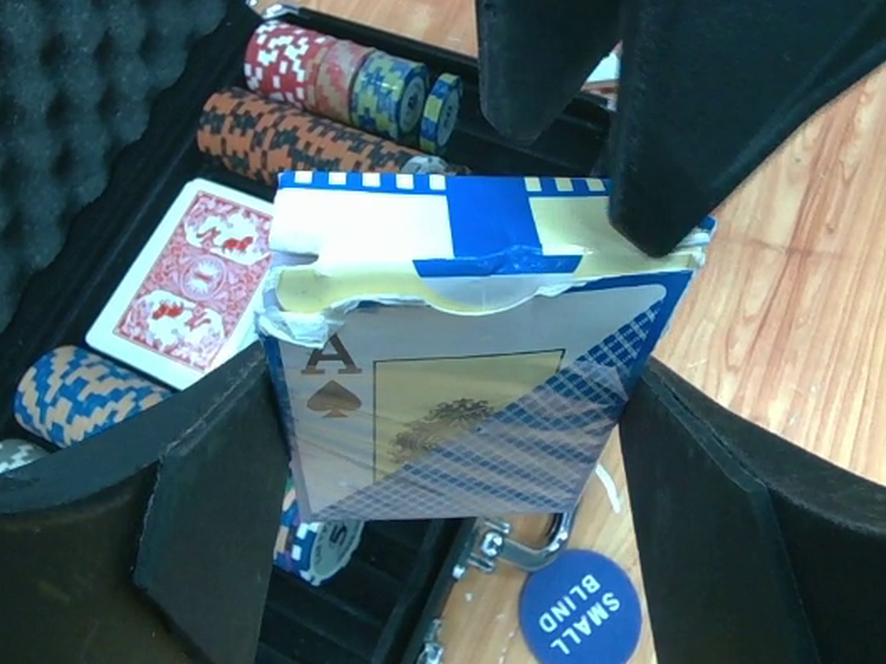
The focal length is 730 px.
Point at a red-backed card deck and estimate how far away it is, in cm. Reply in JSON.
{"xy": [173, 327], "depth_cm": 31.9}
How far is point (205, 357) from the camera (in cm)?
31.1
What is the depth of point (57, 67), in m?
0.308
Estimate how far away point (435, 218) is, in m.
0.107
